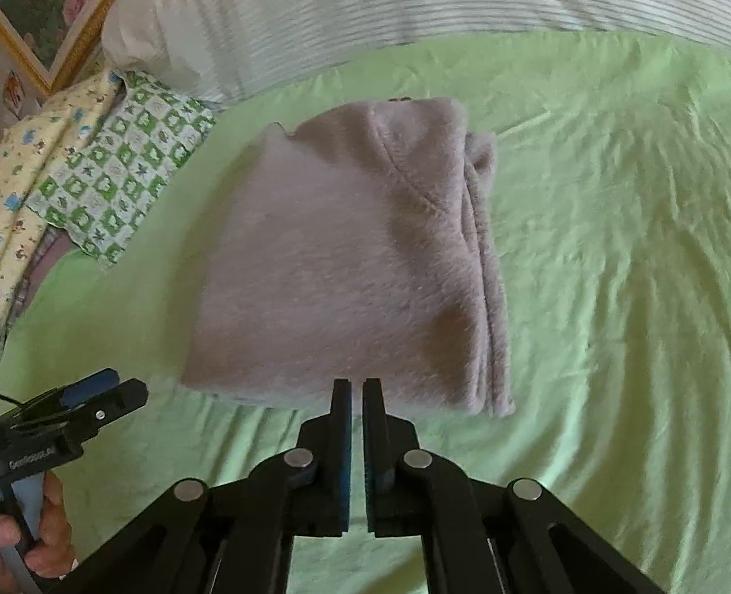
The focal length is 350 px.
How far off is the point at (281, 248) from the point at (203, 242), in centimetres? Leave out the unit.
19.0

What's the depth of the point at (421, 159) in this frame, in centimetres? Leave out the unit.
24.0

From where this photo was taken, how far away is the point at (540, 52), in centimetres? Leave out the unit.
32.1

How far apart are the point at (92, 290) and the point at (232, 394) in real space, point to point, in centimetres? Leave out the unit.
42.2

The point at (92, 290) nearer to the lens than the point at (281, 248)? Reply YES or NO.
NO

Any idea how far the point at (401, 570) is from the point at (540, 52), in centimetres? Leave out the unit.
52.8

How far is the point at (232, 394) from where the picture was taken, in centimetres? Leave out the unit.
22.8

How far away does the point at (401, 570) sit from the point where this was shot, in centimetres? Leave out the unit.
15.7

